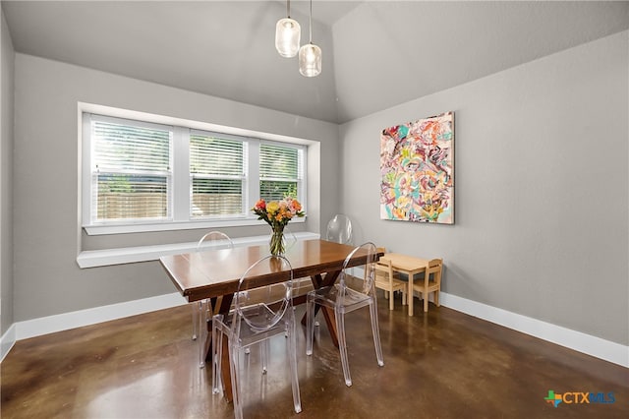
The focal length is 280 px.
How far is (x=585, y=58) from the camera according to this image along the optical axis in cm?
231

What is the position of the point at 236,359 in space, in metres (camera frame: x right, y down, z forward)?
(-0.45, 0.87, 1.60)

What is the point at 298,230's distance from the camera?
4.79 m

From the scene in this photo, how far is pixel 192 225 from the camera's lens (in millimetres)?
3672

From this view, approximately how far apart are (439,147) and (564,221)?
138 centimetres

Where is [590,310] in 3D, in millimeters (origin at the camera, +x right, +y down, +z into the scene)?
(2315, 846, 2322)

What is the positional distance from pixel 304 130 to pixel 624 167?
352cm

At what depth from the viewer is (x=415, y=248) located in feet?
11.9

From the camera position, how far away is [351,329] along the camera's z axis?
108 inches

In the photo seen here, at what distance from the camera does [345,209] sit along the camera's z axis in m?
4.68

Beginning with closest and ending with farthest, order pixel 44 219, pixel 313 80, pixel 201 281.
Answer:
pixel 201 281
pixel 44 219
pixel 313 80

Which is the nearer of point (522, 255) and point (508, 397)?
point (508, 397)

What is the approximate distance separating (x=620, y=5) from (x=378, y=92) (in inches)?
86.0

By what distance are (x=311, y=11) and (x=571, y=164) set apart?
2.88 meters

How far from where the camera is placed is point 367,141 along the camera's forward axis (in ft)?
14.0

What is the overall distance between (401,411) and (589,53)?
312cm

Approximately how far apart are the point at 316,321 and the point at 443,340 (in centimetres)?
121

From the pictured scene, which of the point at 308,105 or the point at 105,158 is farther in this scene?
the point at 308,105

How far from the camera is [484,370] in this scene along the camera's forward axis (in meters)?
2.08

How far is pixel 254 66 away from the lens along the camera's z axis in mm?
3299

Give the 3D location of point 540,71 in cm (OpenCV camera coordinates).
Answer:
(207, -127, 254)

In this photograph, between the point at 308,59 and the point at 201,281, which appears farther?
the point at 308,59

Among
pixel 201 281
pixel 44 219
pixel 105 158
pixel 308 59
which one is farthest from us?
pixel 105 158
